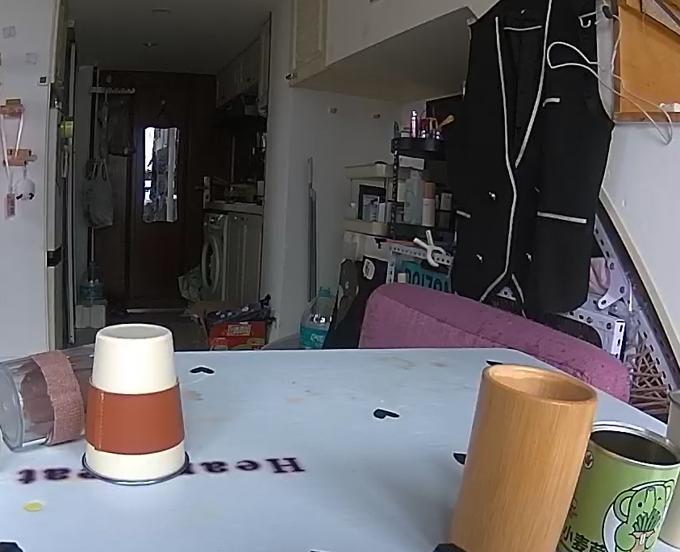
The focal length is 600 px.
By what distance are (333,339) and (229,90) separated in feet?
8.00

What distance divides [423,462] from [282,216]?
223.7 cm

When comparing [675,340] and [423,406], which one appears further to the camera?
[675,340]

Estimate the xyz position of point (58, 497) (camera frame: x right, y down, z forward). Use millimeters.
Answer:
(-183, 142, 343)

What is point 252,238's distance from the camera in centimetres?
326.3

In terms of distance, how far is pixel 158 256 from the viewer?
4.39 meters

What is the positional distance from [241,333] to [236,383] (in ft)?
7.01

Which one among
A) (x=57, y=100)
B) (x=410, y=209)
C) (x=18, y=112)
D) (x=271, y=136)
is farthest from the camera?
(x=271, y=136)

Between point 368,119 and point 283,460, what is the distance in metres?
2.34

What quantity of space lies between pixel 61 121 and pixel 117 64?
1.71 meters

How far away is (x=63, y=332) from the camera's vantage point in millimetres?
2939

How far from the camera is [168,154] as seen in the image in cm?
434.5

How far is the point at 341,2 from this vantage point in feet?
6.44

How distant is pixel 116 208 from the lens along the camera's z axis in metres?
4.21

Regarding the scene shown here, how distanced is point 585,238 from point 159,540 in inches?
34.66

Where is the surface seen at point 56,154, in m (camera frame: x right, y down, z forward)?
(-1.143, -0.555, 2.289)

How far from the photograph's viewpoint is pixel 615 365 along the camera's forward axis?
0.86 metres

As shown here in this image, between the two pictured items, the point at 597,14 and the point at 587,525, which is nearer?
the point at 587,525

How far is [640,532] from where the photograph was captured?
310 mm

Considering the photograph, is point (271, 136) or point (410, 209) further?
point (271, 136)

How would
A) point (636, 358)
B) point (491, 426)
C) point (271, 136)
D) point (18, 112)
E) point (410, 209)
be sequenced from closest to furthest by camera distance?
point (491, 426) < point (636, 358) < point (410, 209) < point (18, 112) < point (271, 136)

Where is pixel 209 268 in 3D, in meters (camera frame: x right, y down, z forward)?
(-0.872, -0.057, 4.003)

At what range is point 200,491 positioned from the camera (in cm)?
37.9
